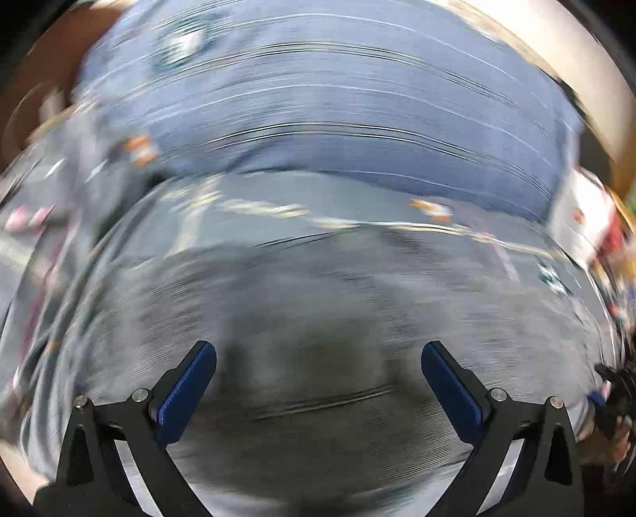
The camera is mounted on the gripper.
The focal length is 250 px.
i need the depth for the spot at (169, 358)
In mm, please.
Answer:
130
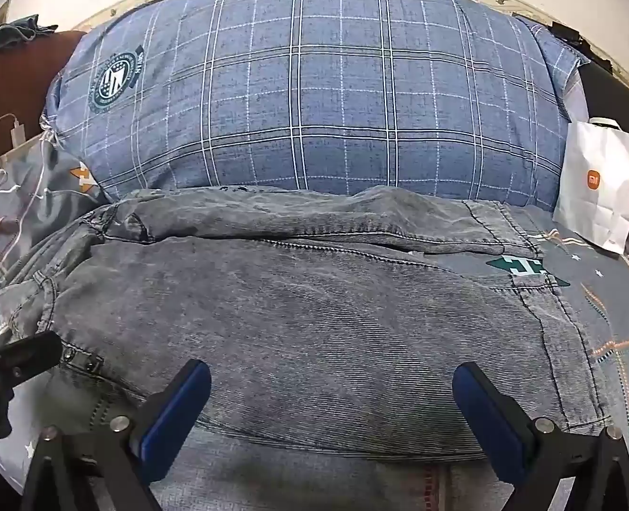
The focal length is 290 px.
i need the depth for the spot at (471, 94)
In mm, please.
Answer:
387
